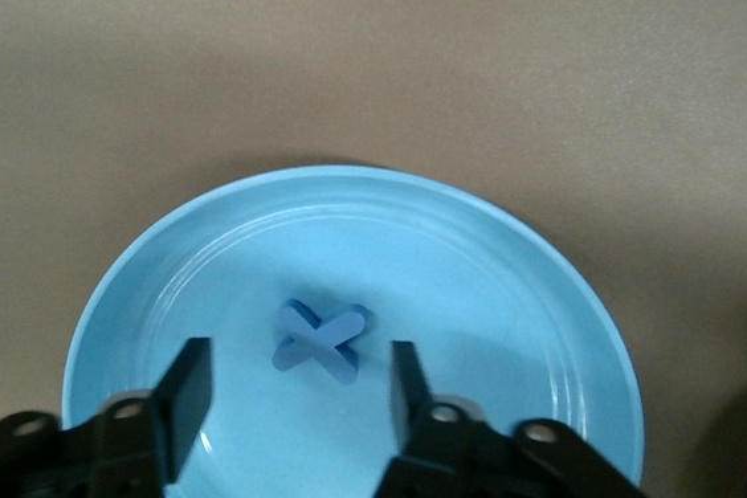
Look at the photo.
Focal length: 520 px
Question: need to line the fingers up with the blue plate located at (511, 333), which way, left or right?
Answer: Right.

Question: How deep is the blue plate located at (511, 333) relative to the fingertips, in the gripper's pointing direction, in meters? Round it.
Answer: ~0.02 m.

